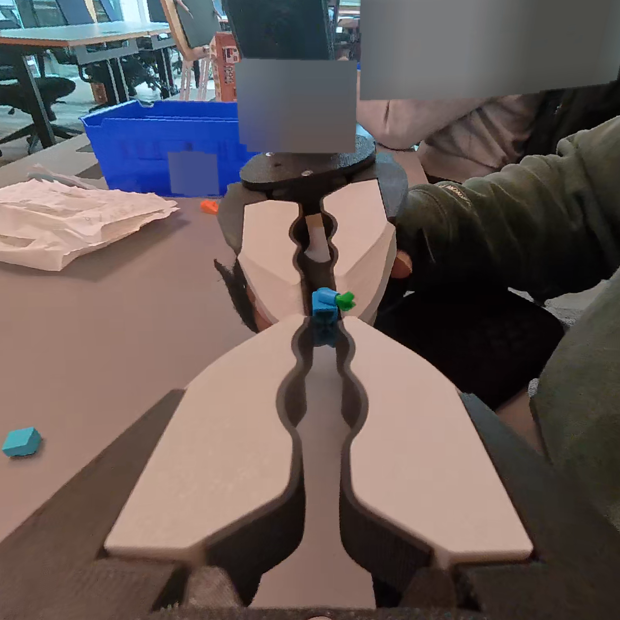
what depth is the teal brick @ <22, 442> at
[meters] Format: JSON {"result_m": 0.258}
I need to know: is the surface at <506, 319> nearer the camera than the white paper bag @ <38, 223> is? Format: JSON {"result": true}
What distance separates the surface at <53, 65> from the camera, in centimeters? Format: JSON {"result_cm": 429.0}
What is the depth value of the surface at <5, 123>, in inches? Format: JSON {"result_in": 165.0}
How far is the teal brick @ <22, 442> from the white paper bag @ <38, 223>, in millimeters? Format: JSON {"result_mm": 298}
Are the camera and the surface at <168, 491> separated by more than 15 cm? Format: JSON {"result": false}
